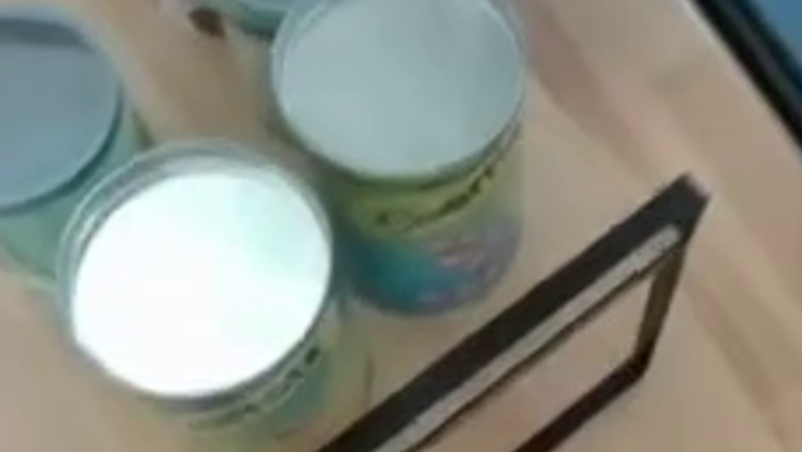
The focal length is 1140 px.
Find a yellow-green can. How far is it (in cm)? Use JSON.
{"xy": [201, 299], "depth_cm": 28.2}
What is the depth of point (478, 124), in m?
0.297
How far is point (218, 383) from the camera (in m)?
0.276
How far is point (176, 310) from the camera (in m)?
0.281
